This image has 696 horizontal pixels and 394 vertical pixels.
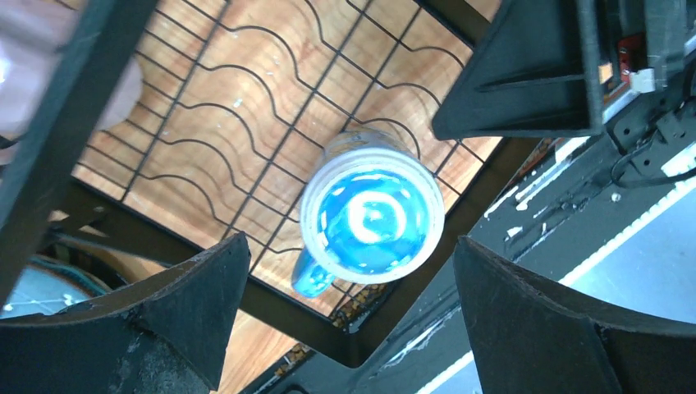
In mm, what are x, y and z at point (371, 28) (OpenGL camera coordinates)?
(14, 147, -301)

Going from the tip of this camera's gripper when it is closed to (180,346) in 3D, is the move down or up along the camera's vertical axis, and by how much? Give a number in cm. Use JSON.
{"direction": "down", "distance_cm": 1.9}

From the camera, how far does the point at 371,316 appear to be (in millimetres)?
356

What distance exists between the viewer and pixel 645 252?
1.224 ft

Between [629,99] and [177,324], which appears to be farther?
[629,99]

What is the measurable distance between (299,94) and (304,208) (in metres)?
0.15

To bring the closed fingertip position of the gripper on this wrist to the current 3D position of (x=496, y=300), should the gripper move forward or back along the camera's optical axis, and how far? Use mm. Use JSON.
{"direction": "back", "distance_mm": 44}

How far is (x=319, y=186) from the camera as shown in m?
0.20

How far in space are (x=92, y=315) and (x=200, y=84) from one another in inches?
11.08

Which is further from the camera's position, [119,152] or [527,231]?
[527,231]

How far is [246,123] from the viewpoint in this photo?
0.32 m

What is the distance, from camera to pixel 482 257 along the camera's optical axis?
0.12 metres

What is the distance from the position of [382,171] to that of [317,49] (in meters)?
0.17

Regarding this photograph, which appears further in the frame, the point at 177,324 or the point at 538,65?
the point at 538,65

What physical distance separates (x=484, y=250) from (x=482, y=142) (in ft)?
0.72

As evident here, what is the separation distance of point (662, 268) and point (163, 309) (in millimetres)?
484

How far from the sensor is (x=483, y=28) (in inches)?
10.81

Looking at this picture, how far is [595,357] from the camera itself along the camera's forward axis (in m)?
0.06

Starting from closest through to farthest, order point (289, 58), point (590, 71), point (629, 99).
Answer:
point (590, 71)
point (289, 58)
point (629, 99)

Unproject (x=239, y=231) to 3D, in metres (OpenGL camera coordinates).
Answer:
(-0.111, -0.029, -0.340)

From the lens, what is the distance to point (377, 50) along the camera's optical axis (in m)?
0.31

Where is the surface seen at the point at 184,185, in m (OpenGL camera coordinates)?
(-0.157, 0.014, -0.326)

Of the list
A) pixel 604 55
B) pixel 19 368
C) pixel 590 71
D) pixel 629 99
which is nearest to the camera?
pixel 19 368

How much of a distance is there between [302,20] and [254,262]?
0.736 ft

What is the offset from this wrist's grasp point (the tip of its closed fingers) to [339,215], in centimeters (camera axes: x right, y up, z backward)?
(-0.7, 0.9, -5.1)

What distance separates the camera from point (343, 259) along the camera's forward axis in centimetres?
20.4

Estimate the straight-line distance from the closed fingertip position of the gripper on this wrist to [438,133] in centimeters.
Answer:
8.4
